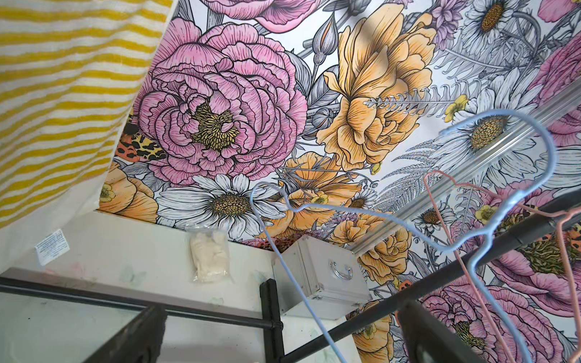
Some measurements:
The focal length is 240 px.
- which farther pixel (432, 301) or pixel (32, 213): Pixel (432, 301).
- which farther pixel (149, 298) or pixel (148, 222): Pixel (148, 222).
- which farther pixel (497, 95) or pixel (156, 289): Pixel (497, 95).
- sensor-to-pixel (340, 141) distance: 0.592 meters.
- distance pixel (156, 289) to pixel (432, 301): 0.769 meters.
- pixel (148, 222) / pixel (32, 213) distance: 0.359 meters.
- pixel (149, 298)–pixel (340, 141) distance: 0.524 meters.
